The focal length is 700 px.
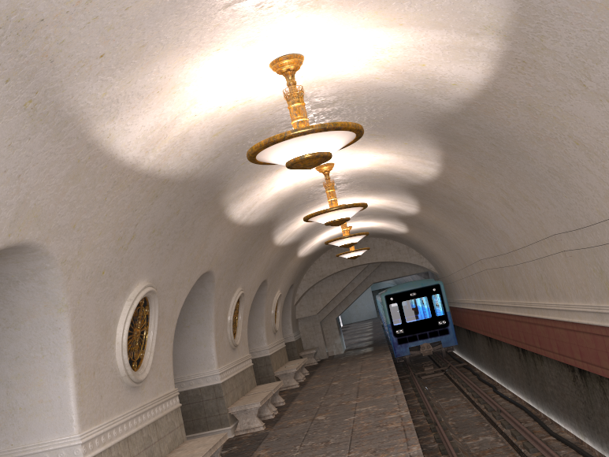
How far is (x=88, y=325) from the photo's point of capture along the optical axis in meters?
6.85

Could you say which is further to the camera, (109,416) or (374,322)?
(374,322)

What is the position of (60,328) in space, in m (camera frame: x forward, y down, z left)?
(6.39, 0.92, 2.26)

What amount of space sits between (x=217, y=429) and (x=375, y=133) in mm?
6339

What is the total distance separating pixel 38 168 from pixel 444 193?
27.6 feet

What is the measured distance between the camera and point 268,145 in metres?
5.52

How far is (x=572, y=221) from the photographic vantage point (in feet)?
26.4

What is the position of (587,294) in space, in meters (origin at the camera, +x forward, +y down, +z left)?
(8.77, 0.82, -3.51)

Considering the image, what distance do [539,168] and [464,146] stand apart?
1.17 metres

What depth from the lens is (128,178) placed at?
6.33 meters

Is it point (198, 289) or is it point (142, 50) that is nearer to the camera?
point (142, 50)

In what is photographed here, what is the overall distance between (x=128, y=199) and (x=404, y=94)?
296cm

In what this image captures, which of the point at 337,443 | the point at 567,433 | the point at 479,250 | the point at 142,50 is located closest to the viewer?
the point at 142,50

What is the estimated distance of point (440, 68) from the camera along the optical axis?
246 inches

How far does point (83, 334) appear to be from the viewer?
6.74 m

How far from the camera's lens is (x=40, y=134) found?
4620 millimetres

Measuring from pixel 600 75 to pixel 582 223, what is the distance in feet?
10.3

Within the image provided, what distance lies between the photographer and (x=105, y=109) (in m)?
5.07

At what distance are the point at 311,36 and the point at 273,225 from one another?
27.0 feet

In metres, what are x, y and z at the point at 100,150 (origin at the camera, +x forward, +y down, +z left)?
(5.49, -0.61, 1.61)

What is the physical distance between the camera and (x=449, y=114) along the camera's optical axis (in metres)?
7.55

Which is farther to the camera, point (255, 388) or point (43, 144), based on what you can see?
point (255, 388)

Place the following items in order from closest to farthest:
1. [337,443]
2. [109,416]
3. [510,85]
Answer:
[510,85] → [109,416] → [337,443]
